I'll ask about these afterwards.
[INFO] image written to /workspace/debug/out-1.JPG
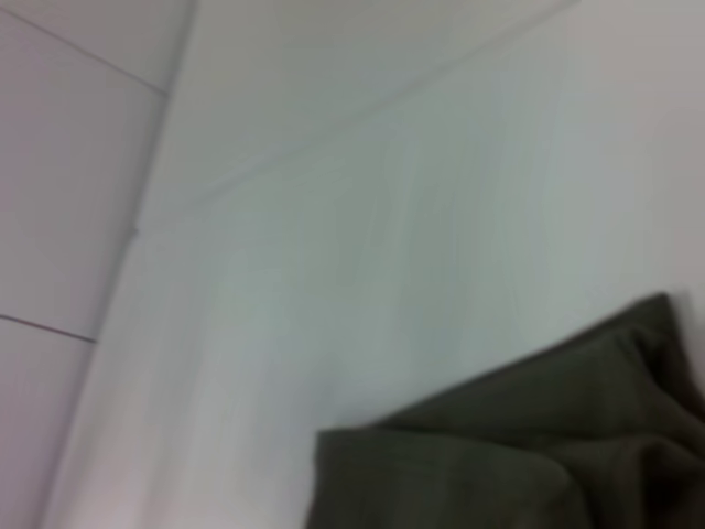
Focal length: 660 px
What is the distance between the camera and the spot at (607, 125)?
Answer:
Around 13.9 in
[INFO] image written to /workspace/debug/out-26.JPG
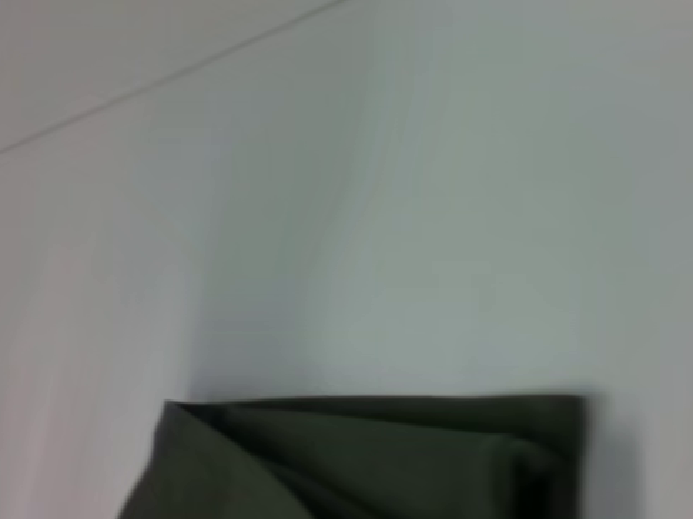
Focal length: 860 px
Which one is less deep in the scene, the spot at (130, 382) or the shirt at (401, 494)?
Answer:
The shirt at (401, 494)
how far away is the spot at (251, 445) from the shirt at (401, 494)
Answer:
Around 3.7 in
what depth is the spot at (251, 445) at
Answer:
Around 15.6 in
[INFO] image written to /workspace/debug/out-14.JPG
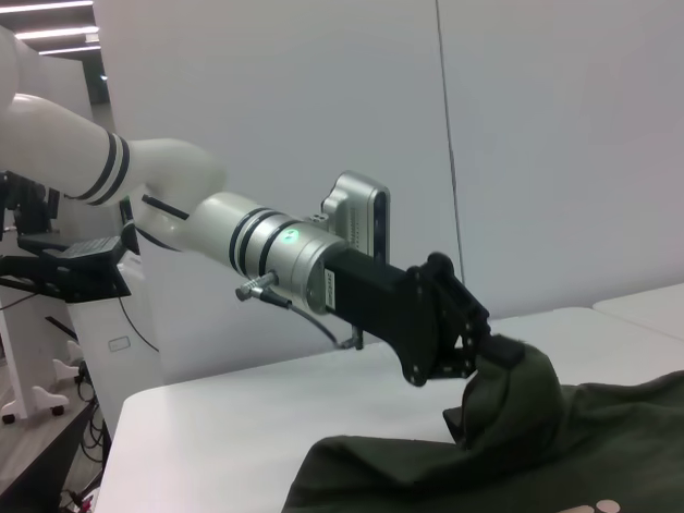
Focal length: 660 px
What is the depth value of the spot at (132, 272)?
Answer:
Around 65.6 in
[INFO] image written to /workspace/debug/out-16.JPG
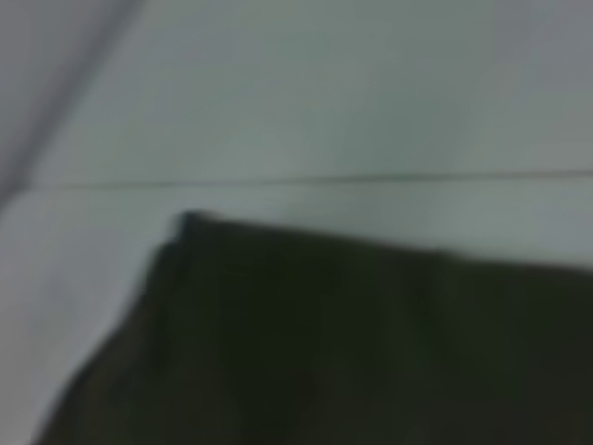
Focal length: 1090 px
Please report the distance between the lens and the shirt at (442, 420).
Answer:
Around 19.0 in
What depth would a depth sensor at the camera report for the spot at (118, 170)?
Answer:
Around 34.9 in
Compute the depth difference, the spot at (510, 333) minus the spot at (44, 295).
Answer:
Around -13.7 in
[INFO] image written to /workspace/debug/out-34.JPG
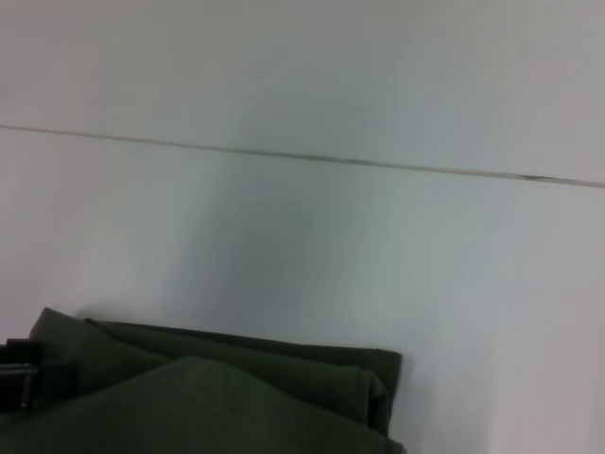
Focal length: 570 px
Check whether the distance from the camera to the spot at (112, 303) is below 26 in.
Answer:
Yes
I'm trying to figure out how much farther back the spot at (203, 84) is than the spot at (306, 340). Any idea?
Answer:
Around 6.4 in
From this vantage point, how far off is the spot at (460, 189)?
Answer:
Around 14.1 in
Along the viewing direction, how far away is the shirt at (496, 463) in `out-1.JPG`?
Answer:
Around 12.5 in
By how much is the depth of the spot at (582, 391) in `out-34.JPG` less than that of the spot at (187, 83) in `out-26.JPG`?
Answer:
11.8 in
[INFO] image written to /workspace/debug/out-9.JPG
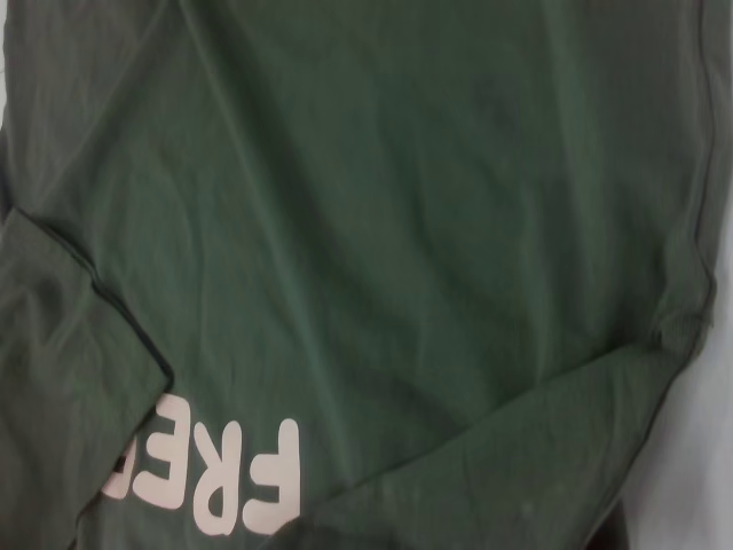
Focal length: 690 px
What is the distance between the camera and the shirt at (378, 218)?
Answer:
Around 11.0 in
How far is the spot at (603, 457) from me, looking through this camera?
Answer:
Around 7.9 in
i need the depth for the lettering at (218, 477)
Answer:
Around 12.5 in
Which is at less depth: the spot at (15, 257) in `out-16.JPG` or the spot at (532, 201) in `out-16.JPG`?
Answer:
The spot at (532, 201) in `out-16.JPG`
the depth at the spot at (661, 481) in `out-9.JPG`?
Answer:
Around 7.8 in
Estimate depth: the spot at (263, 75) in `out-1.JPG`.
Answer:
Around 30.2 in
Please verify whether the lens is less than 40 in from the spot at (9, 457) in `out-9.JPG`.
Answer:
Yes
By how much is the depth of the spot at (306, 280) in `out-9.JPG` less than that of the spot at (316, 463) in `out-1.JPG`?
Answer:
5.4 in
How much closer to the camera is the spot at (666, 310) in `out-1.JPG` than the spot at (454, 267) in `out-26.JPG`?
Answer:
2.9 in
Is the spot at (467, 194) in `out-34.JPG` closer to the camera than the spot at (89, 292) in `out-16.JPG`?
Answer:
Yes
